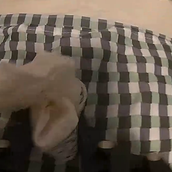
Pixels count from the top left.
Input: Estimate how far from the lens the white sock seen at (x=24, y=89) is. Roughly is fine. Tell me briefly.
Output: About 9 cm from the camera.
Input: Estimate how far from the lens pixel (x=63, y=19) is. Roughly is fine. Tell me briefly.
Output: About 17 cm from the camera.
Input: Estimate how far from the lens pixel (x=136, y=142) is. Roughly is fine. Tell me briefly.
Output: About 12 cm from the camera.
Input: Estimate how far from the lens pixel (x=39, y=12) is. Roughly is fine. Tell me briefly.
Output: About 18 cm from the camera.
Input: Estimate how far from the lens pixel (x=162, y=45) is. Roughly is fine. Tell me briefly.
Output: About 16 cm from the camera.
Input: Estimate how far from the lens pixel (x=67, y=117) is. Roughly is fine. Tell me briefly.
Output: About 9 cm from the camera.
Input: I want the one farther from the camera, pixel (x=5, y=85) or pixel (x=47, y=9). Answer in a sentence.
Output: It would be pixel (x=47, y=9).
